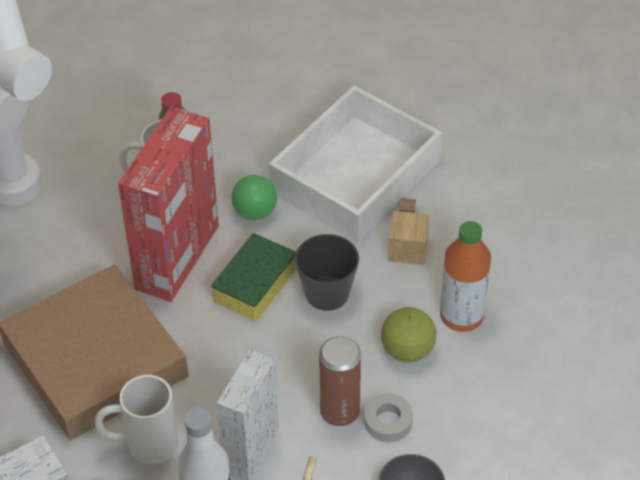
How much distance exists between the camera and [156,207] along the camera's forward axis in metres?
2.01

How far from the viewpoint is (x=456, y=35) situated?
2.51 meters

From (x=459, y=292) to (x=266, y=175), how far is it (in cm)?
40.4

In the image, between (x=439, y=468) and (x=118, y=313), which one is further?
(x=118, y=313)

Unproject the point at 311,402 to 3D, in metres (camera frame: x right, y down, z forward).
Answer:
(-0.011, 0.216, 2.050)

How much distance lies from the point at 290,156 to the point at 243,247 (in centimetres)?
18.0

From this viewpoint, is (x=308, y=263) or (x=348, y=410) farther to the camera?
(x=308, y=263)

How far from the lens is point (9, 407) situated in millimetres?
2048

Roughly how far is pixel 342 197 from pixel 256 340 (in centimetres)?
28.6

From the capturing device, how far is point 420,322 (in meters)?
2.05

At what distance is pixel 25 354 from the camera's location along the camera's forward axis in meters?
2.04

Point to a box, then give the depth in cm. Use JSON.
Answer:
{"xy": [170, 203], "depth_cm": 204.0}

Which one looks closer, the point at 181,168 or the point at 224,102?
the point at 181,168

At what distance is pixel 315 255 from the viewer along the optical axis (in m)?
2.15

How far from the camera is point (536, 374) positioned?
6.813 feet

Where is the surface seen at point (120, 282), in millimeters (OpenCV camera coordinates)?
(-274, 58, 2122)

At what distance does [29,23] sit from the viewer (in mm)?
2537

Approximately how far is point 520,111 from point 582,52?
0.17 metres
